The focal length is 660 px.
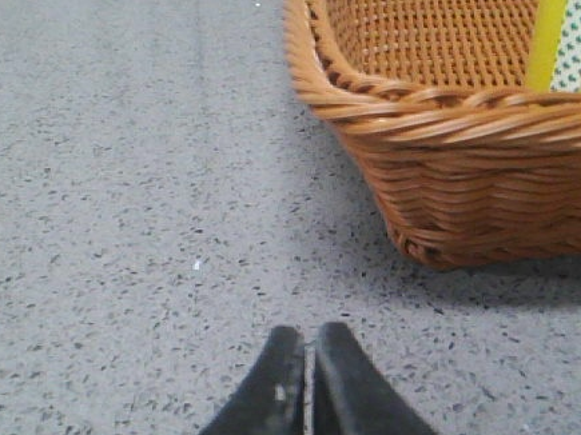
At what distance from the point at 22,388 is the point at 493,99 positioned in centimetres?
13.8

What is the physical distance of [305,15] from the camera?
201 mm

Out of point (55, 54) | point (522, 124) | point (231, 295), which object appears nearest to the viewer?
point (522, 124)

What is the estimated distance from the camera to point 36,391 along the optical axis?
173mm

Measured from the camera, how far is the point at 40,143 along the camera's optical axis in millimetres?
283

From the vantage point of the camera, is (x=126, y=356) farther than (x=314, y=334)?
Yes

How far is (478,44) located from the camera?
333mm

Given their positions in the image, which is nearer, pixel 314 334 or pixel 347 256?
pixel 314 334

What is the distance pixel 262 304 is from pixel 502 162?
8.1 centimetres

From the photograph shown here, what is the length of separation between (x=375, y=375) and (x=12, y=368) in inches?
4.95

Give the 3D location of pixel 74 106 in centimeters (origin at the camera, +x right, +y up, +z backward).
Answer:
(-10.1, 5.2, -31.3)

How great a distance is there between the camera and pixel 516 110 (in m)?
0.15

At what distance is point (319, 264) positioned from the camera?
0.21m

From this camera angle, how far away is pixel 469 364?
0.17 metres

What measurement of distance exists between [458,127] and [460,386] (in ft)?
0.22

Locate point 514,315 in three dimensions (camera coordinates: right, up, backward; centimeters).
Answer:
(6.5, -2.8, -18.9)

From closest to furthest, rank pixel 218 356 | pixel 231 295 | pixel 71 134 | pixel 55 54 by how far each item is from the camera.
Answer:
pixel 218 356
pixel 231 295
pixel 71 134
pixel 55 54

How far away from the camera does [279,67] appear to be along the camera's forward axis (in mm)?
345

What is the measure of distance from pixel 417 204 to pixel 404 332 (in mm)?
36

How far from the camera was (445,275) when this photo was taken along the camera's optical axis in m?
0.20

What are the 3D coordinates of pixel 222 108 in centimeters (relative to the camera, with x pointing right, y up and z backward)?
(-3.2, 5.1, -30.6)

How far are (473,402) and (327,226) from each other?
0.272 ft

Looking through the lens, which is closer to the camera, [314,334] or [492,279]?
[314,334]
